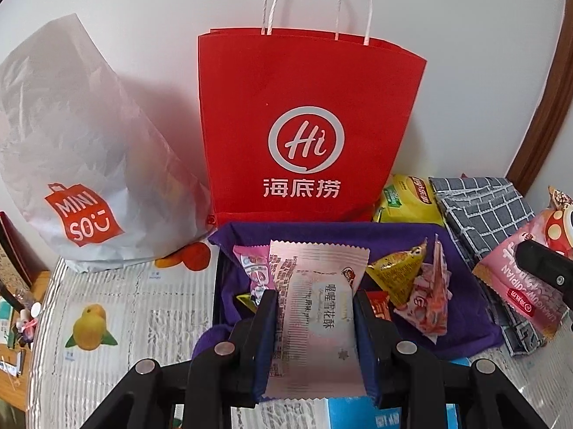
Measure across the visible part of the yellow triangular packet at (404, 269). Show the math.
True size: about 7.2 cm
Endpoints: (381, 289), (426, 251)
Apparent size = sqrt((426 - 381)^2 + (289 - 251)^2) = 59 px
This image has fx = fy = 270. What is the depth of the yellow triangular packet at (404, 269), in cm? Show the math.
Distance = focal length * true size / apparent size = 270 * 7.2 / 59 = 32.9 cm
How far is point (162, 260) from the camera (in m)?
0.322
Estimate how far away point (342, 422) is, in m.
0.170
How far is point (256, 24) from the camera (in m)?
0.253
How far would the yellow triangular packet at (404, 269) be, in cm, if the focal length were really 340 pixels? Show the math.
Distance = focal length * true size / apparent size = 340 * 7.2 / 59 = 41.5 cm
